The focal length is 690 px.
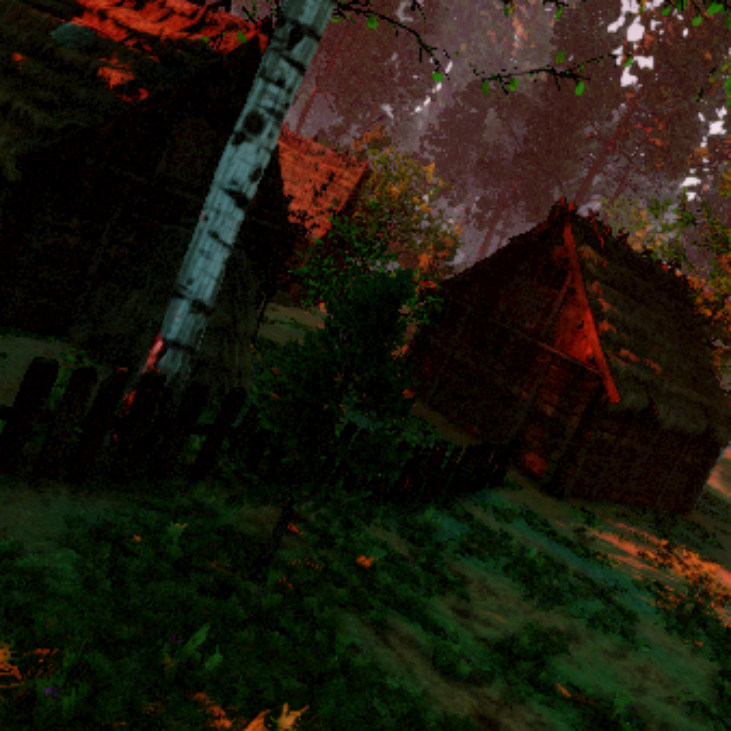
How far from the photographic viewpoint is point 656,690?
10.6 meters

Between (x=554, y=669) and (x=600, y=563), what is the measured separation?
5.64 metres

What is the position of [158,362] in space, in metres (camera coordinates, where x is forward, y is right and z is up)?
(9.03, -2.55, 0.06)

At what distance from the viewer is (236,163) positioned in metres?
8.71

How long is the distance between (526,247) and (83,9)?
553 inches

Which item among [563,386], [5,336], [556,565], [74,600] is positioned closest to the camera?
[74,600]

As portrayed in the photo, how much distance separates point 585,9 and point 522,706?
75.6 m

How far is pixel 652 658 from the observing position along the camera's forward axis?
11700 millimetres

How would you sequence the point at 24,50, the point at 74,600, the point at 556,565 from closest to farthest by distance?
the point at 74,600, the point at 556,565, the point at 24,50

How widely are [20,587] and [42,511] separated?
136cm

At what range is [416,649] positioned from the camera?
819 cm

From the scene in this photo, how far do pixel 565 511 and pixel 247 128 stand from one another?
13.7 metres

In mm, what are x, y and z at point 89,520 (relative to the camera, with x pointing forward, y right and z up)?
(7499, -2790, -1578)

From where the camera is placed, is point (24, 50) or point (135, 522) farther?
point (24, 50)

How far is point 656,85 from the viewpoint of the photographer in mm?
63611

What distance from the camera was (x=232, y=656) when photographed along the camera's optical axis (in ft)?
20.8

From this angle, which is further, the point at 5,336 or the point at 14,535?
the point at 5,336

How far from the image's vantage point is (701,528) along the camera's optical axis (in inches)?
907

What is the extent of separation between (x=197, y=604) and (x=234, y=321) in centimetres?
727

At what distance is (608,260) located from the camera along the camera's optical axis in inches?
856

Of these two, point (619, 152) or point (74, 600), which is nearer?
point (74, 600)

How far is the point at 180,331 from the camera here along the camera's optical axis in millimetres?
8983

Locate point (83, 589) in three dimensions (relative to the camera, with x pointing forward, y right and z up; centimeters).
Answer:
(635, -241, -193)
